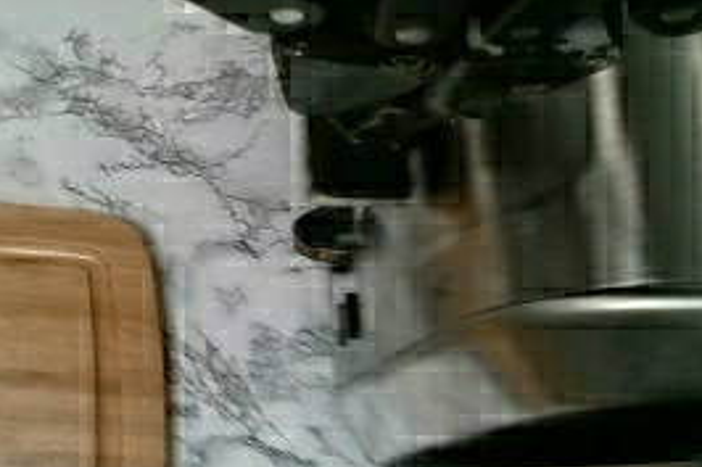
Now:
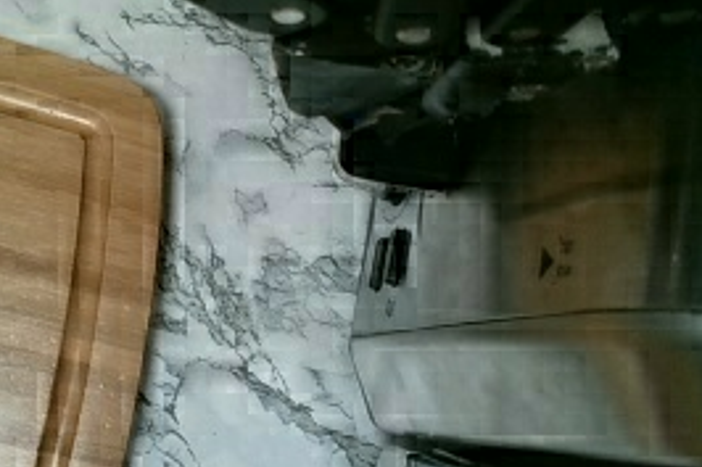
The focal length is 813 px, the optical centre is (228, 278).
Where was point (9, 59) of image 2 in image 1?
[15, 219]
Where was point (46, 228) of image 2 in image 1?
[67, 348]
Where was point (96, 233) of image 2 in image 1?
[109, 345]
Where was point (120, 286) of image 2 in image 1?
[136, 385]
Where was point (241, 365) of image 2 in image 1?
[250, 434]
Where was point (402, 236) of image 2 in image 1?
[353, 298]
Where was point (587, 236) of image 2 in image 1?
[466, 265]
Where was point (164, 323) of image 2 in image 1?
[178, 410]
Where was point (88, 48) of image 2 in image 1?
[77, 198]
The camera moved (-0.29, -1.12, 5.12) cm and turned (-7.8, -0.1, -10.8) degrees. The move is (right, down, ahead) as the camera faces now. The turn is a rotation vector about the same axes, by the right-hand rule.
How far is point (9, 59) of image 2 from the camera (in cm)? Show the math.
Same point in image 1: (15, 219)
Lens distortion: small
Without the rotation = (15, 219) rotated by (7.8, 0.1, 10.8) degrees = (37, 67)
Disparity in x = 37 - 9 = 28 px
Pixels from centre = 37 - 228 = -191 px
Depth = (focal length * move right - pixels from centre * move ahead) / disparity = (813 * (-0.29) - (-191) * 5.12) / 28 = (-235.77 - (-977.92)) / 28 = 742.15 / 28 = 26.5 cm
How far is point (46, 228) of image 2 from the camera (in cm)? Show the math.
Same point in image 1: (67, 348)
Lens distortion: small
Without the rotation = (67, 348) rotated by (7.8, 0.1, 10.8) degrees = (69, 206)
Disparity in x = 69 - 46 = 23 px
Pixels from centre = 69 - 228 = -159 px
Depth = (focal length * move right - pixels from centre * move ahead) / disparity = (813 * (-0.29) - (-159) * 5.12) / 23 = (-235.77 - (-814.08)) / 23 = 578.31 / 23 = 25.1 cm
